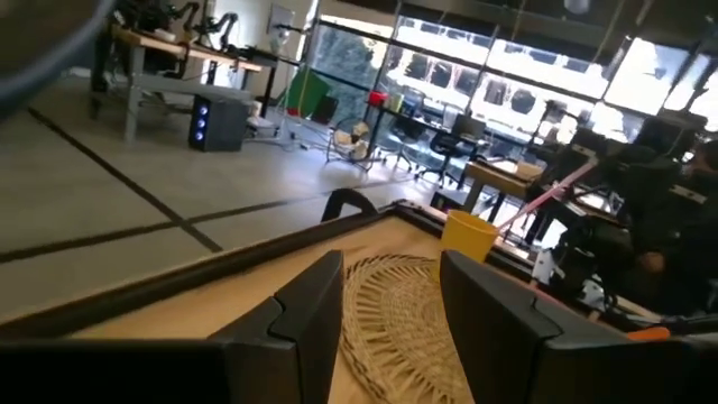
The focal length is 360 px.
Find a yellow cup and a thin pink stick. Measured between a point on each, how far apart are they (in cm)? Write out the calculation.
Yellow cup: pixel (469, 235), depth ≈ 52.0 cm
Thin pink stick: pixel (574, 175), depth ≈ 52.4 cm
Offset in the image plane ≈ 17.7 cm
Depth offset = 52.4 - 52.0 = 0.4 cm
Straight-line distance = sqrt(offset in the image plane^2 + depth offset^2) = sqrt(17.7^2 + 0.4^2) = 17.7 cm
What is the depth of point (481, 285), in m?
0.080
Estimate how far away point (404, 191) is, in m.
4.334
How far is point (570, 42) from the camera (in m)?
3.868
